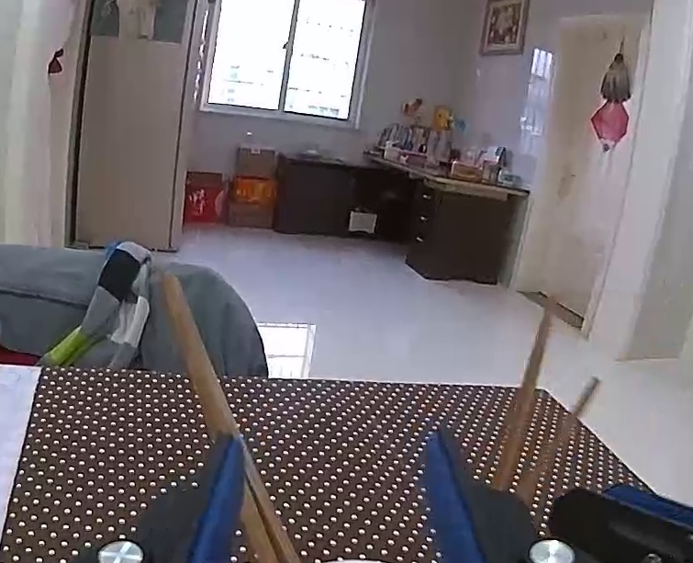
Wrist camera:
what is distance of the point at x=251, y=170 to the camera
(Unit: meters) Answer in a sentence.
The distance from the camera to the point at x=251, y=170 comes out to 4.62 metres.
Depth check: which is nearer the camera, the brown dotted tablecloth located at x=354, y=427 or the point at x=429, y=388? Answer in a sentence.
Comparing how far the brown dotted tablecloth located at x=354, y=427 and the point at x=429, y=388 are from the camera, the nearer is the brown dotted tablecloth located at x=354, y=427.
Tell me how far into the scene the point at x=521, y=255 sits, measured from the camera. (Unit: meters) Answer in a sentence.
Seen from the camera, the point at x=521, y=255 lies at a depth of 3.93 metres.
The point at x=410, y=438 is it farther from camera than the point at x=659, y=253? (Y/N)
N
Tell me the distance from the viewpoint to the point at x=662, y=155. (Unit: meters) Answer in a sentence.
In this image, the depth of the point at x=662, y=155 is roughly 2.72 metres.
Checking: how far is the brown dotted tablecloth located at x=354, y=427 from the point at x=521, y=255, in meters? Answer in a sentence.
distance from the brown dotted tablecloth located at x=354, y=427 to the point at x=521, y=255 is roughly 3.64 metres
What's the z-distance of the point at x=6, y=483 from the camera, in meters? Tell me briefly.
The depth of the point at x=6, y=483 is 0.34 metres.
